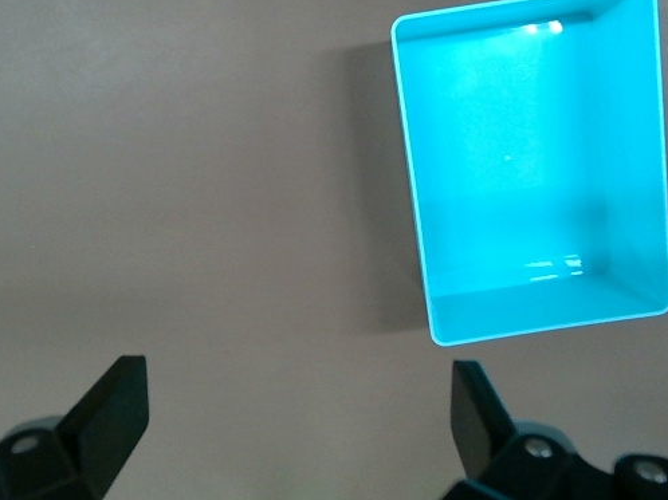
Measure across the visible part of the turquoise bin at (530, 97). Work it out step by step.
True span ≈ 25.2 cm
Edge pixels: (411, 180), (665, 146)
Apparent span = sqrt((665 - 411)^2 + (180 - 146)^2) = 256 px
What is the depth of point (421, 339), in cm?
62.1
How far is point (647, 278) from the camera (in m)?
0.54
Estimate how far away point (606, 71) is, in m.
0.56
